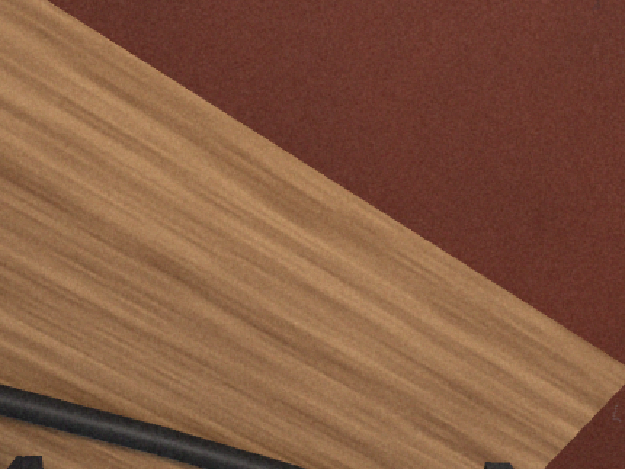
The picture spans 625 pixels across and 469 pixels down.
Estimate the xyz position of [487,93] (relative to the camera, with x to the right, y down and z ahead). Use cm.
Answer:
(3.6, -2.9, 16.0)

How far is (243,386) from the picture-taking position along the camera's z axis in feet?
0.607

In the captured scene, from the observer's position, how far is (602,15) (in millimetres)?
156

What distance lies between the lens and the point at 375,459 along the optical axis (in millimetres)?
197

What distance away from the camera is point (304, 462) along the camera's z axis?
0.195 meters

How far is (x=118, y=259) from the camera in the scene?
16.9 centimetres

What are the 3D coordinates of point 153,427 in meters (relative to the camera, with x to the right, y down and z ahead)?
(-0.037, 0.045, 0.184)

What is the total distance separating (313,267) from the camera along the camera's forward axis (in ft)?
0.569

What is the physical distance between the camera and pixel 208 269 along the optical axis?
17.2cm

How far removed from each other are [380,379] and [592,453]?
60 mm

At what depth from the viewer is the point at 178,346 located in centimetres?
17.9

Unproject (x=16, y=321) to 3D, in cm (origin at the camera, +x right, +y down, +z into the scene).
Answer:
(-6.6, 1.9, 17.4)

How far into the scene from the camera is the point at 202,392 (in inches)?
7.28
